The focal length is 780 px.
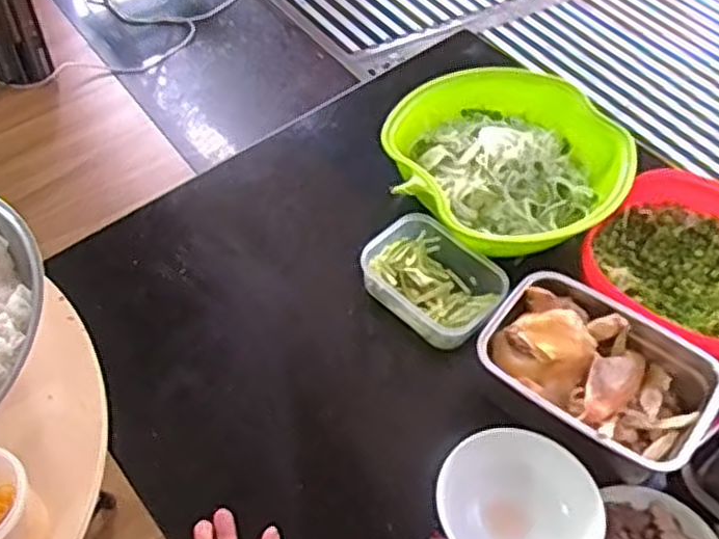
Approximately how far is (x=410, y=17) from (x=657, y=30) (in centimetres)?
68.6

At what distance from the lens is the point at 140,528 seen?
1.33 metres

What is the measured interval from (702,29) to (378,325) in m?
1.87

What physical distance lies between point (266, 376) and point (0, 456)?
11.48 inches

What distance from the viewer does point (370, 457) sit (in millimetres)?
799

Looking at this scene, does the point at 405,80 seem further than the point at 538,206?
Yes

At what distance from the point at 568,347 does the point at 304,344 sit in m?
0.28

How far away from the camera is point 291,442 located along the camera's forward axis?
79.8 cm

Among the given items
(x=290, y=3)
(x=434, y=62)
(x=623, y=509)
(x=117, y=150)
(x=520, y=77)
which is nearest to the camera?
(x=623, y=509)

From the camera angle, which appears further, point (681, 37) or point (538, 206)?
point (681, 37)

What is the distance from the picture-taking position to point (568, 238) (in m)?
0.91

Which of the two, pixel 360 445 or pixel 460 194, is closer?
pixel 360 445

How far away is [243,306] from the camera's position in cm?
89.6

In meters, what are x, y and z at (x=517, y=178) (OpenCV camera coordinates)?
(0.186, -0.108, 0.950)

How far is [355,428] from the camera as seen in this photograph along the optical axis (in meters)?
0.81

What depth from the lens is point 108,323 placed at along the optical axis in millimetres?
852

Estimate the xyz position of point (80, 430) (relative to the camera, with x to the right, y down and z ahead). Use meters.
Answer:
(-0.280, 0.163, 0.756)

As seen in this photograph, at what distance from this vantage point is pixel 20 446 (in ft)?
2.42

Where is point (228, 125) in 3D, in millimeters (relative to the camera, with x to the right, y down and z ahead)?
(-327, -359, 1906)

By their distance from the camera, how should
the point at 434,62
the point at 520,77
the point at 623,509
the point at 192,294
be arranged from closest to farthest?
the point at 623,509 < the point at 192,294 < the point at 520,77 < the point at 434,62

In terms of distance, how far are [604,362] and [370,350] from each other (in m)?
0.24

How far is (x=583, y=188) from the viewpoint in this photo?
978mm

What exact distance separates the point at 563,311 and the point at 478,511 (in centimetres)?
22.0
